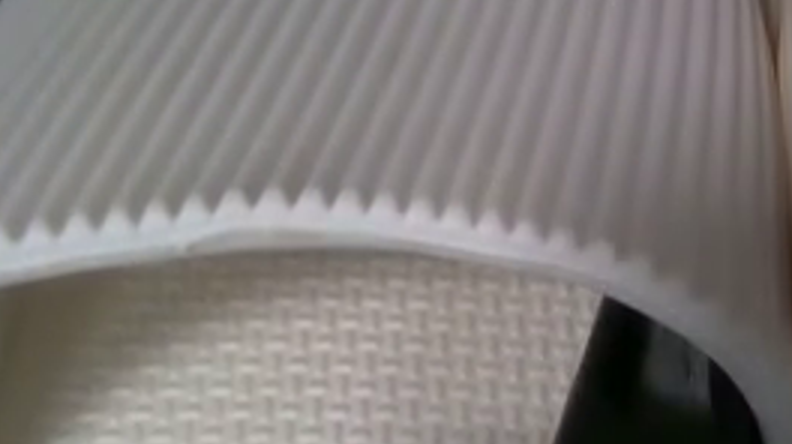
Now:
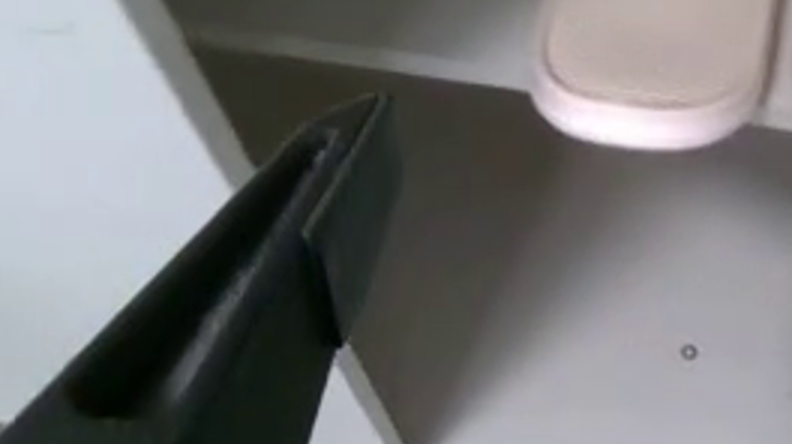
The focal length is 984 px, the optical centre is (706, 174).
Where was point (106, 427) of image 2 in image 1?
on the gripper
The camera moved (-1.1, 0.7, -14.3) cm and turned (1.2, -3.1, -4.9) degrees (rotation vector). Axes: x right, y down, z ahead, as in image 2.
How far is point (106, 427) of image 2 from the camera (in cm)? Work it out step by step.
In image 1: it moves with the camera, so can't triangulate
Estimated depth ≈ 7.3 cm
